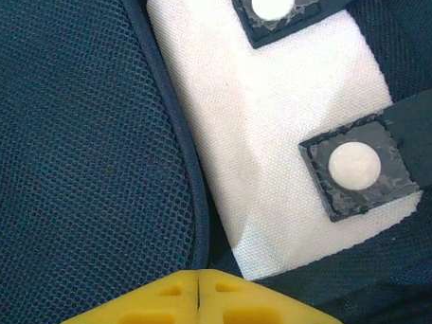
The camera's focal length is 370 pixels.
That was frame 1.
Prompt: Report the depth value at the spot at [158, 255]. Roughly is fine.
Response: From where the picture was taken, the spot at [158, 255] is about 11cm away.

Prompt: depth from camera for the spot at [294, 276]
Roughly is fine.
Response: The distance between the camera and the spot at [294, 276] comes out to 12cm.

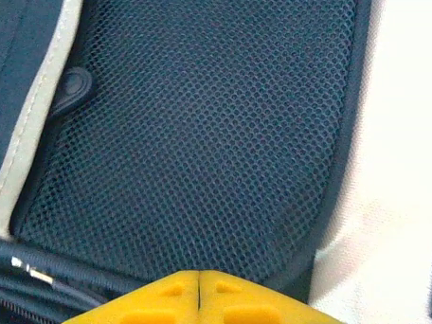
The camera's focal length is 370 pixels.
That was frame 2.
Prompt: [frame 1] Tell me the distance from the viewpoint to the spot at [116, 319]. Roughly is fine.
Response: The spot at [116, 319] has a depth from the camera of 7cm.

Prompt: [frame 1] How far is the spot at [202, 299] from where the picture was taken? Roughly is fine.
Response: The estimated depth of the spot at [202, 299] from the camera is 8cm.

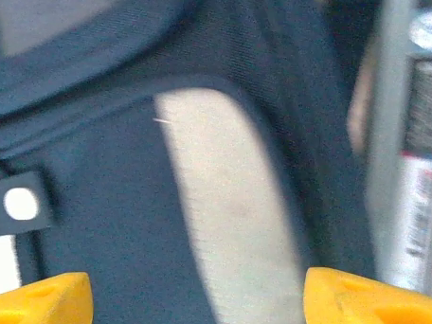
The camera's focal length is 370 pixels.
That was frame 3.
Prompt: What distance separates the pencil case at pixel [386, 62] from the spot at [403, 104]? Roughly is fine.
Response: The straight-line distance between the pencil case at pixel [386, 62] and the spot at [403, 104] is 2cm.

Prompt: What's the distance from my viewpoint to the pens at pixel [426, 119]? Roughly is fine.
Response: The pens at pixel [426, 119] sit 16cm from the camera.

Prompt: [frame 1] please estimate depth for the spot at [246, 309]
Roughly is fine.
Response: The depth of the spot at [246, 309] is 7cm.

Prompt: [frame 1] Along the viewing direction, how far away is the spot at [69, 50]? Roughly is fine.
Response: The spot at [69, 50] lies at roughly 13cm from the camera.

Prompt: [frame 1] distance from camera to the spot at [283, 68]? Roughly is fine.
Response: The spot at [283, 68] is at a depth of 12cm.

